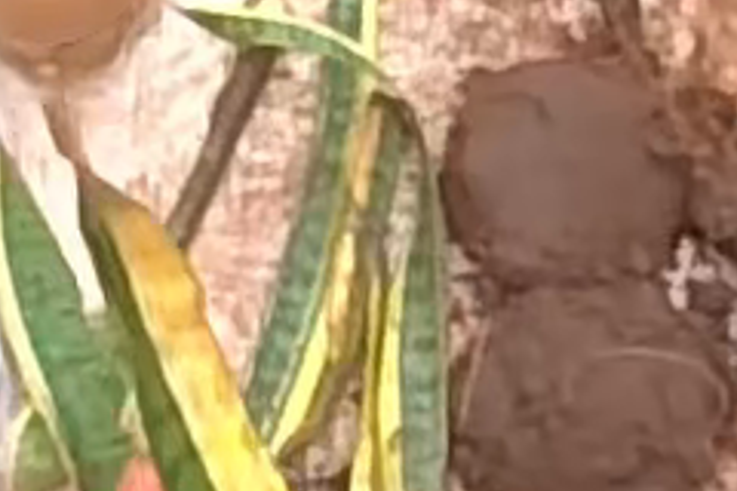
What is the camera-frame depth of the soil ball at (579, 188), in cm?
82.6
